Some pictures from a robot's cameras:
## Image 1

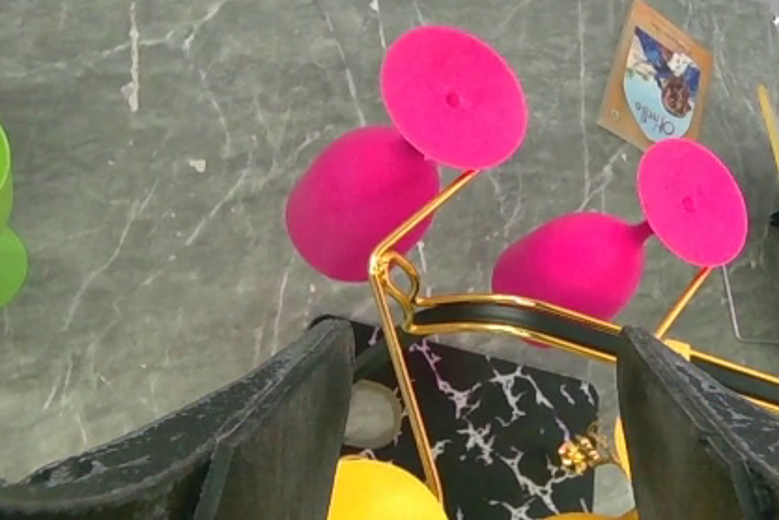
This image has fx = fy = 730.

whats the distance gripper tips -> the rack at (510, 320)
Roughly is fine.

7 inches.

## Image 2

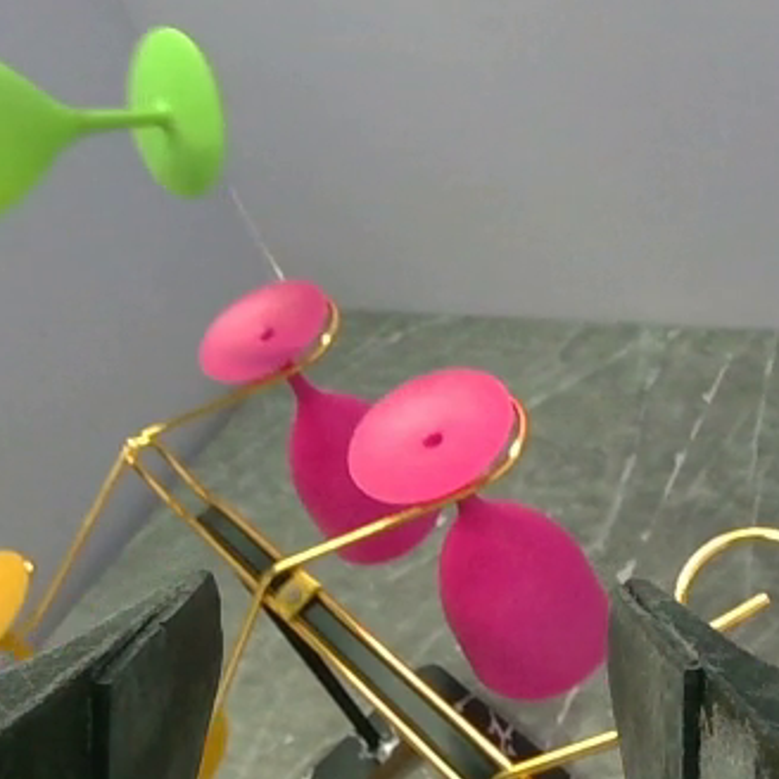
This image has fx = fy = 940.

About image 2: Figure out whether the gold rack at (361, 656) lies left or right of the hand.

Left.

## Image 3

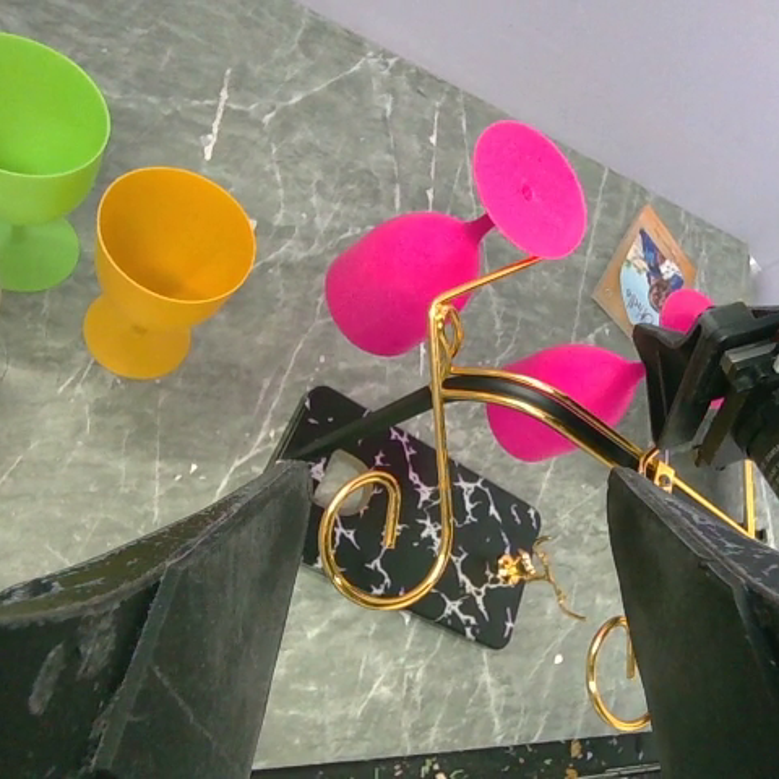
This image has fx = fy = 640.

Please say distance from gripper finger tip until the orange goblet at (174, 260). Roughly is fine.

13 inches.

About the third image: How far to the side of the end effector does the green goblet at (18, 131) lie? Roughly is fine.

11 inches to the left.

